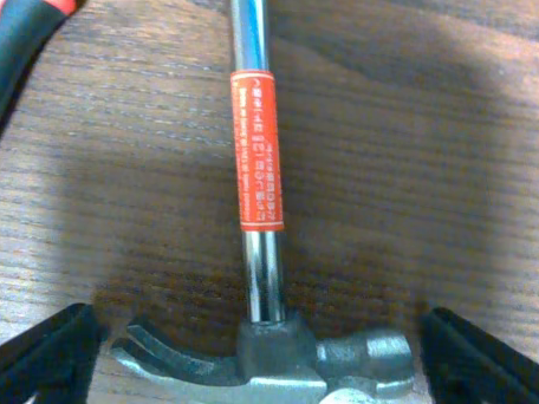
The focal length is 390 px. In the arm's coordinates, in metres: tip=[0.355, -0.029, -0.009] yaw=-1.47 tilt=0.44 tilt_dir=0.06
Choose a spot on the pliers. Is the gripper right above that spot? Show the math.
Pliers: at (20, 7)
Spot straight below the gripper: (257, 327)
Gap right in the image: about -0.055 m
Gap up in the image: about 0.076 m
Image right, in the arm's axes = (cos(yaw), sin(yaw)) = (cos(-1.47), sin(-1.47)) = (0.101, -0.995)
Image up, in the arm's axes = (-sin(yaw), cos(yaw)) = (0.995, 0.101)
Move = gap right * image right + gap up * image up = -0.055 * (0.101, -0.995) + 0.076 * (0.995, 0.101) = (0.070, 0.062) m
Target = tip + move = (0.355, -0.029) + (0.070, 0.062) = (0.425, 0.033) m
Distance to move = sqrt(0.070^2 + 0.062^2) = 0.094 m
Lined up (within 0.02 m)? 0.094 >= 0.02, so no
